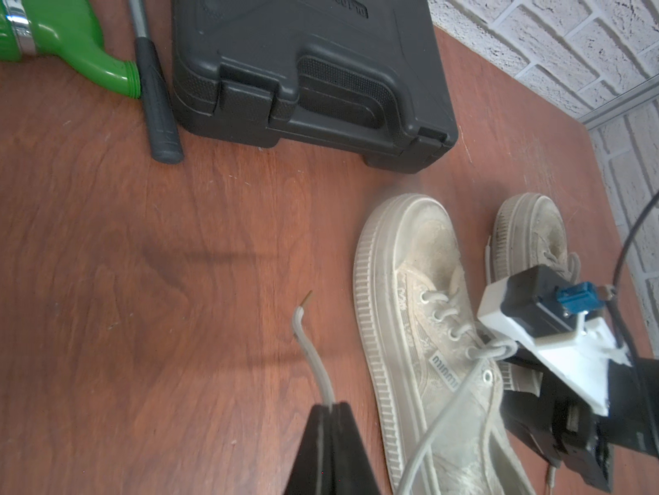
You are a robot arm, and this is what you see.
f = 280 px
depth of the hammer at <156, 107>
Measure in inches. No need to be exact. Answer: 7
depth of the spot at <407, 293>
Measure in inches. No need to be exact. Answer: 8
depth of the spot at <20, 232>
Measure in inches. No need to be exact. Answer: 6
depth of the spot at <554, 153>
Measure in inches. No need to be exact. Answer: 21
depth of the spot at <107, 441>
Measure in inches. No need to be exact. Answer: 6
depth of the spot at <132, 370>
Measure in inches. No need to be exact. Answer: 6
